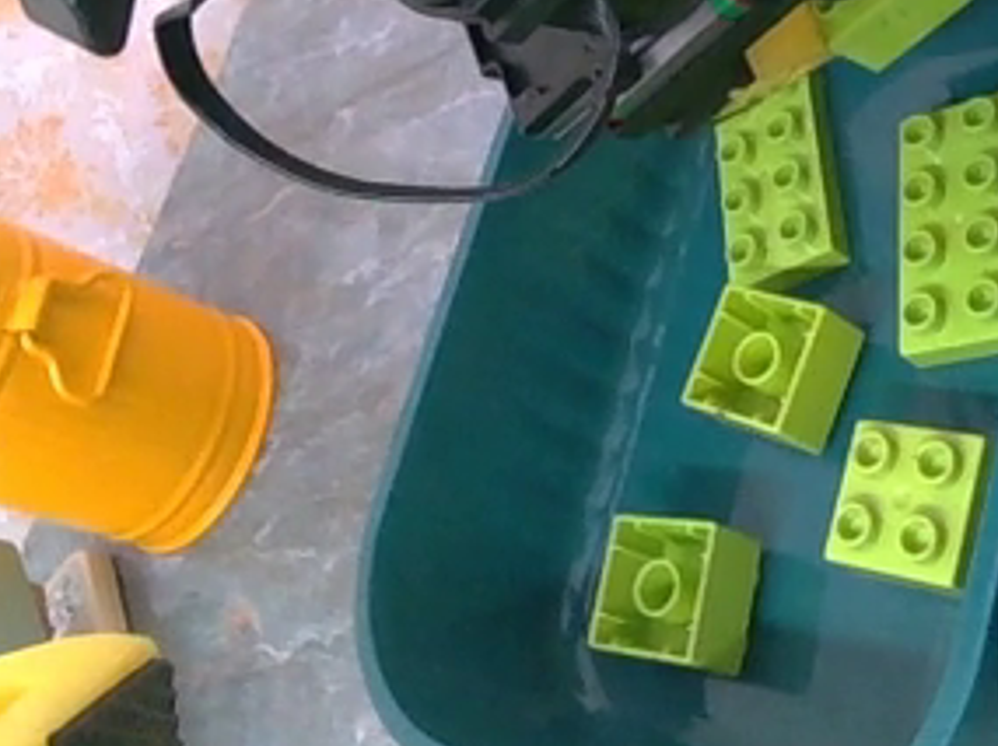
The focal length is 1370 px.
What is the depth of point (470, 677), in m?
0.329
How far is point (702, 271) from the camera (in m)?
0.382
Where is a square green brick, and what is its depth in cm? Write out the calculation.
Pixel: (908, 509)
Edges: (891, 577), (926, 431)
Apparent size = √((926 − 891)² + (577 − 431)²) = 150 px
Real size ≈ 3.1 cm
Distance from the camera = focal length × real size / apparent size = 1370 × 3.1 / 150 = 28.3 cm
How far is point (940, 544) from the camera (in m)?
0.280
